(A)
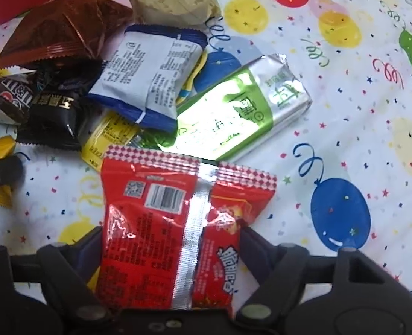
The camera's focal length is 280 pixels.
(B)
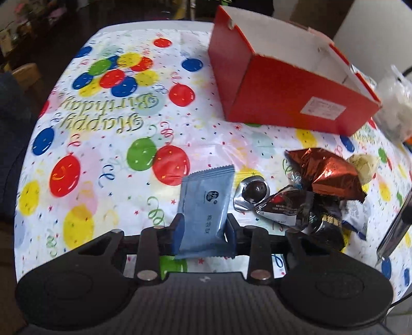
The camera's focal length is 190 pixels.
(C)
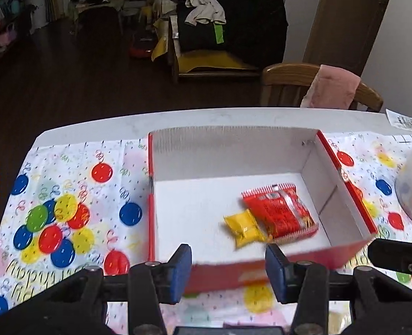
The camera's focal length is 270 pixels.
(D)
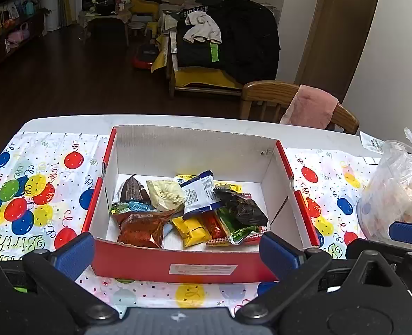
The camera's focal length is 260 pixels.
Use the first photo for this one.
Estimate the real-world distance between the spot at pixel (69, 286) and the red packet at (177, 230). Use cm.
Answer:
They're about 7.0cm apart.
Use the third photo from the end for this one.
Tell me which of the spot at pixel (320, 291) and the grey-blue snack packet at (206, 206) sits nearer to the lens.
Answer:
The spot at pixel (320, 291) is closer to the camera.
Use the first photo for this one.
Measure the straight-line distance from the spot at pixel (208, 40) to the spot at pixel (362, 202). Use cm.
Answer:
Looks like 16.7cm.
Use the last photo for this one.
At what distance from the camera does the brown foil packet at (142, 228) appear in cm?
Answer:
30.6cm from the camera.
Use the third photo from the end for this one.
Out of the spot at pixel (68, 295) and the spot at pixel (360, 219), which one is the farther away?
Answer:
The spot at pixel (360, 219) is further away.
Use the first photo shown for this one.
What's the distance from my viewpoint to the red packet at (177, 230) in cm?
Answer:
Depth: 12.8cm.
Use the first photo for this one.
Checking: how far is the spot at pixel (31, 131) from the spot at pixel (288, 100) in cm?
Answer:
That's roughly 17.2cm.
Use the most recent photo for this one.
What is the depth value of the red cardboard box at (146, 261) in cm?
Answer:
Around 27.8cm.
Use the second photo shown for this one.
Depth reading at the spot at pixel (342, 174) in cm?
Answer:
Approximately 17.5cm.
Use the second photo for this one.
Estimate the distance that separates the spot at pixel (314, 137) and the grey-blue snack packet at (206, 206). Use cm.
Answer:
Close to 23.7cm.
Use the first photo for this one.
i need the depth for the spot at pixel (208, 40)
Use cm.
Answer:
I'd say 20.5cm.
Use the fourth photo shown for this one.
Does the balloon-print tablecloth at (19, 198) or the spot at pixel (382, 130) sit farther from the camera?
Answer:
The spot at pixel (382, 130) is the farther one.
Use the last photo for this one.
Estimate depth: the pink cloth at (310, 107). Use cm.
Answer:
It's 86.1cm away.
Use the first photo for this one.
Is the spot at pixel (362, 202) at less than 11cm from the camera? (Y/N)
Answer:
N
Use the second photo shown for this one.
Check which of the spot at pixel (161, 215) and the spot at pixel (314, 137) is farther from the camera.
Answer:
I think the spot at pixel (314, 137).
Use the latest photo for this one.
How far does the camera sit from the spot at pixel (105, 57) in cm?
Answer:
I'd estimate 266.9cm.
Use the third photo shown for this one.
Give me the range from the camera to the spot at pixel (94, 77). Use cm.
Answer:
Estimated at 216.6cm.
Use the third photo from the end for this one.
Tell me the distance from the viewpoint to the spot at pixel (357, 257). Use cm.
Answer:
19.2cm.
